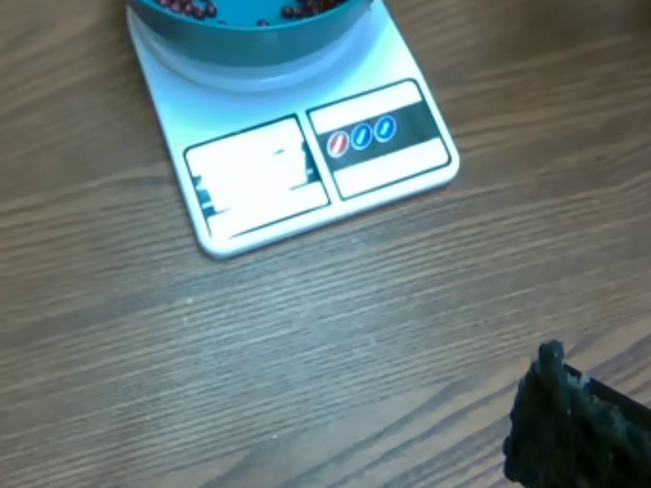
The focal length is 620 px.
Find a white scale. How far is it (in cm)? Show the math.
Location: (310, 139)
Opposite edges: (166, 137), (411, 55)
Size in pixels = √((411 − 166)² + (137 − 55)²) = 258 px
True size ≈ 15.0 cm
Distance from the camera = focal length × true size / size in pixels = 620 × 15.0 / 258 = 36.0 cm
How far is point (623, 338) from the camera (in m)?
0.32
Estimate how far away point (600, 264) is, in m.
0.33
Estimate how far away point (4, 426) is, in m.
0.31
